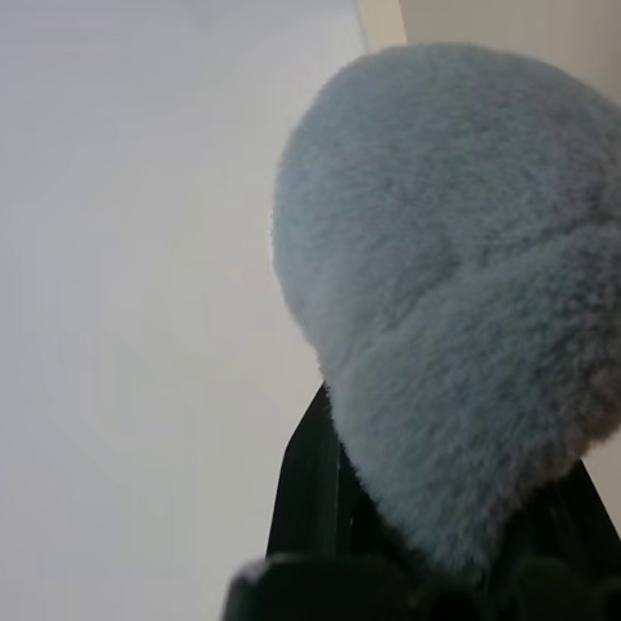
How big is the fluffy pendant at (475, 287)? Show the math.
True size ~ 6.1 cm
Endpoints: (303, 117), (618, 428)
Apparent size = sqrt((618 - 303)**2 + (428 - 117)**2) = 443 px
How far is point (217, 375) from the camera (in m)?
0.472
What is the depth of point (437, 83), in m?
0.066
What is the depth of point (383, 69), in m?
0.071
